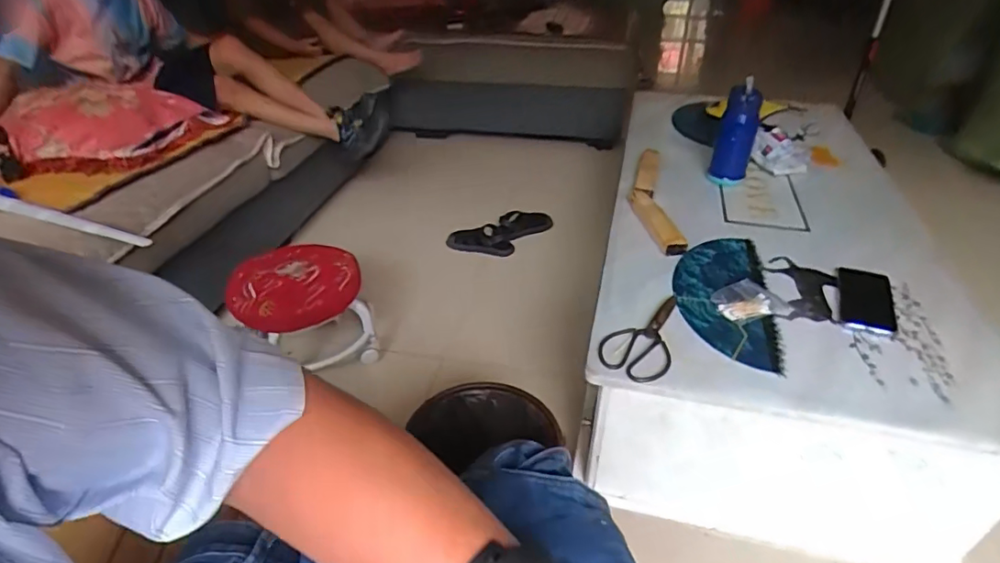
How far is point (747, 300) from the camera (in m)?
0.860
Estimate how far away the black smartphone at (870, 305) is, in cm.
86.3
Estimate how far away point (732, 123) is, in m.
1.119
